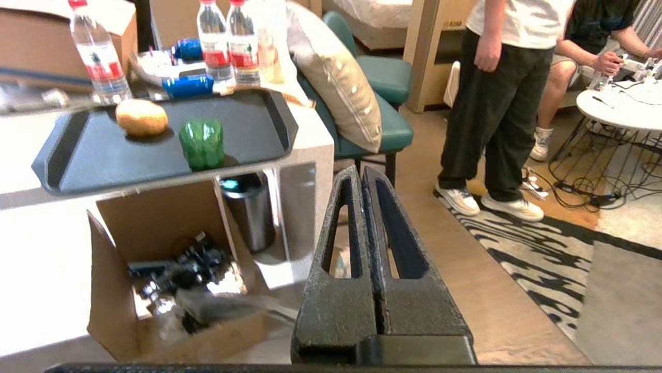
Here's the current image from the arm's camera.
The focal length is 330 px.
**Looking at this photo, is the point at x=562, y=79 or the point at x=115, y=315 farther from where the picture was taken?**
The point at x=562, y=79

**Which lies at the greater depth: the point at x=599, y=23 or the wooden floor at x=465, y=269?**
The point at x=599, y=23

